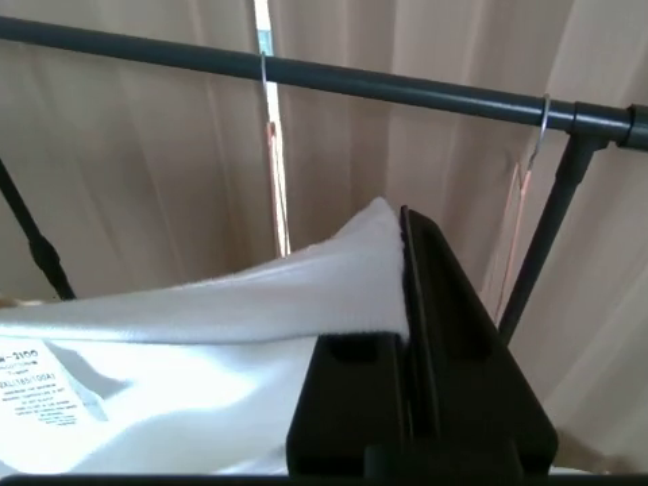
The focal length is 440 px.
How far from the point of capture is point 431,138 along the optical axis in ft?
2.20

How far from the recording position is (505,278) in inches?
28.87

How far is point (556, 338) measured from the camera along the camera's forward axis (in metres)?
0.88

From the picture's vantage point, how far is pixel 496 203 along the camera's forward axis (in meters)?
0.70

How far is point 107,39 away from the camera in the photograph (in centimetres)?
44.1

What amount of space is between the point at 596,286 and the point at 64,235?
1.24 m

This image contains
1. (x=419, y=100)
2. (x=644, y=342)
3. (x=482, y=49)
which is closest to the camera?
(x=419, y=100)

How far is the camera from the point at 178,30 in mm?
684

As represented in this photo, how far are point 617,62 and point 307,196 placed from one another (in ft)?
1.72

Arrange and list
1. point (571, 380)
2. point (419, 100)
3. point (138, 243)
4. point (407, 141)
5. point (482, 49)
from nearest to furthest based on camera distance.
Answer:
point (419, 100) → point (482, 49) → point (407, 141) → point (571, 380) → point (138, 243)

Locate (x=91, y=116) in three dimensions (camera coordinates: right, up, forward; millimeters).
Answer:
(-435, 238, 864)

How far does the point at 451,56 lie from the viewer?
1.909 ft

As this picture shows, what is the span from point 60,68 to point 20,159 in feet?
1.08

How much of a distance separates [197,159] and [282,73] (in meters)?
0.49

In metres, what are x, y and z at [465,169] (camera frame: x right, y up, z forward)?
(0.229, 0.119, 0.699)

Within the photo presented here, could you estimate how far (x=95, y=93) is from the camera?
2.699ft

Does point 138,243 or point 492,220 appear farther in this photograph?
point 138,243

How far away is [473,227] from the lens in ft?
2.49

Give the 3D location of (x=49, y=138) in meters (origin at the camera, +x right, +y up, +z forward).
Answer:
(-0.560, 0.215, 0.948)

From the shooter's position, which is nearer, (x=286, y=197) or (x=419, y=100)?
(x=419, y=100)

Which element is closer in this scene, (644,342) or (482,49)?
(482,49)

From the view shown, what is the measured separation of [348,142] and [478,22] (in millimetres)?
268

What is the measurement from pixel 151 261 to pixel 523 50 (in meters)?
0.94
